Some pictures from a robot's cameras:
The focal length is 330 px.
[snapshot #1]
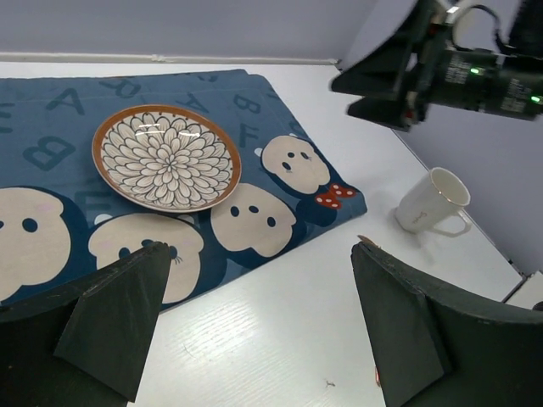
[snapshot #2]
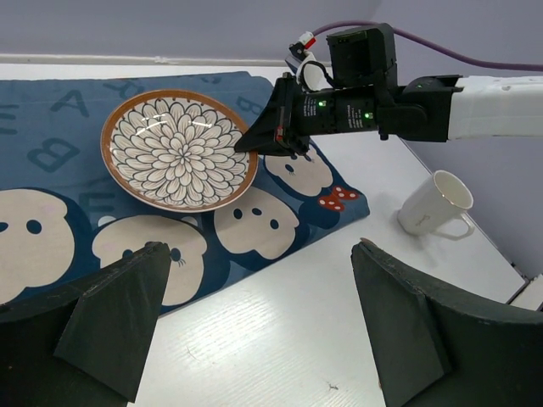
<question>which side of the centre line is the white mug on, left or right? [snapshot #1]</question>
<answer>right</answer>
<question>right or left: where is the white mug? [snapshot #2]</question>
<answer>right</answer>
